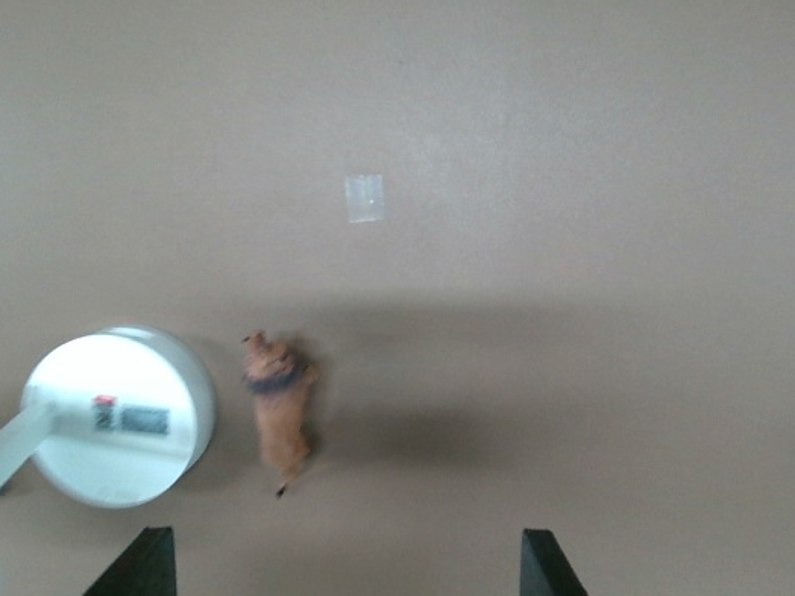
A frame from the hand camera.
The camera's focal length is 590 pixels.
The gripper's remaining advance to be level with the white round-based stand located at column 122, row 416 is 22.7 centimetres.
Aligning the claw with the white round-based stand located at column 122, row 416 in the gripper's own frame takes 16.8 centimetres left and 2.2 centimetres down.
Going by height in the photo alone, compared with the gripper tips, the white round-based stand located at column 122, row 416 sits higher.
